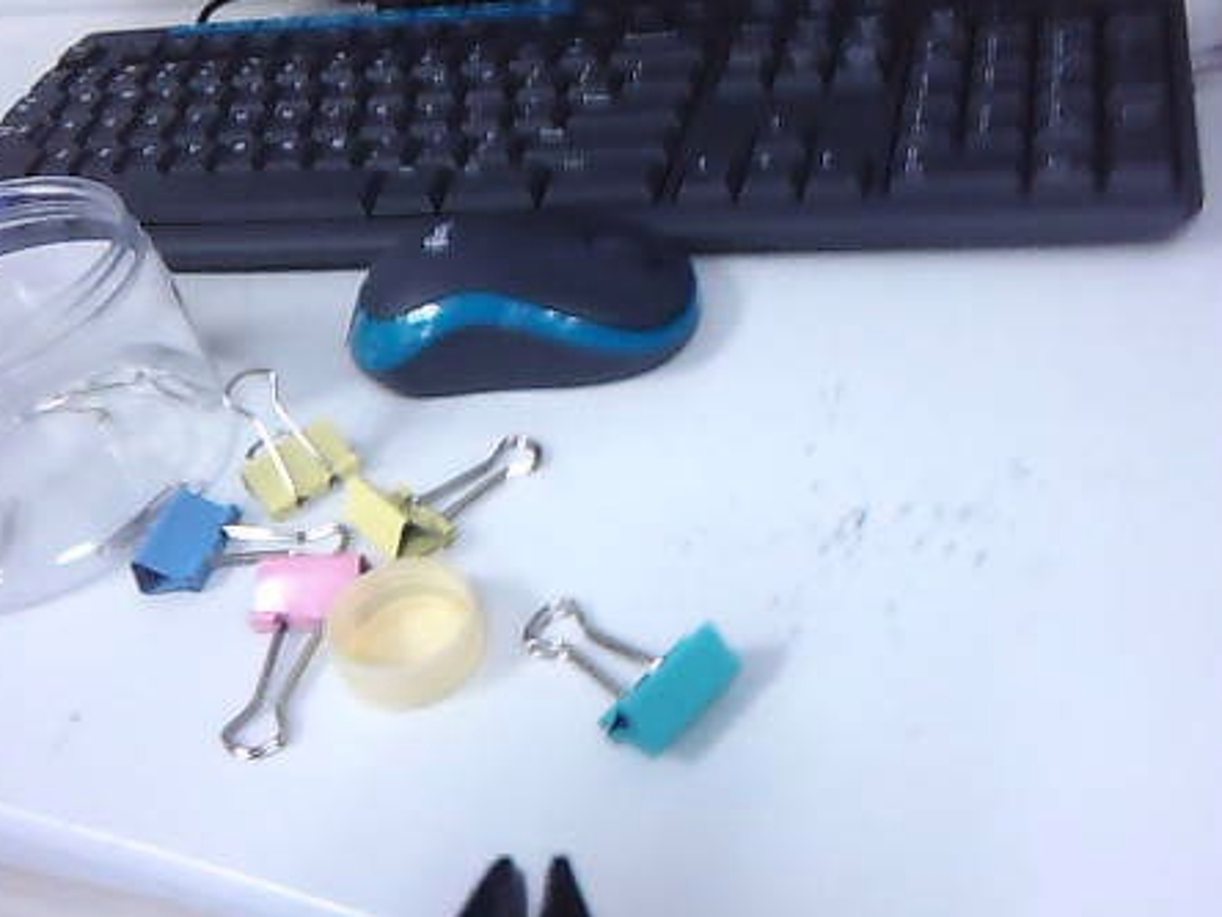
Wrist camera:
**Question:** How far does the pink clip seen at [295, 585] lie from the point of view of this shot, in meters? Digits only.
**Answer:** 0.284

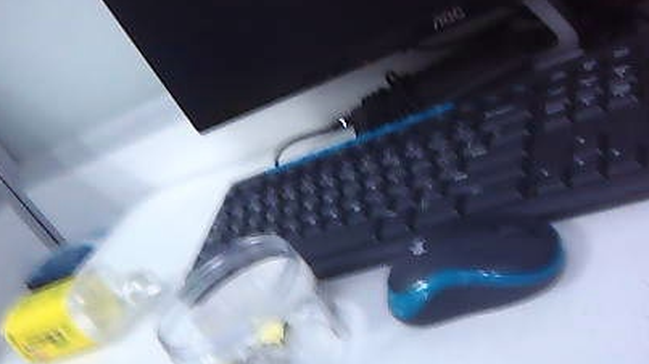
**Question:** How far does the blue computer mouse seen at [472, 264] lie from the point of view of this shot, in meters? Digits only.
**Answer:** 0.381

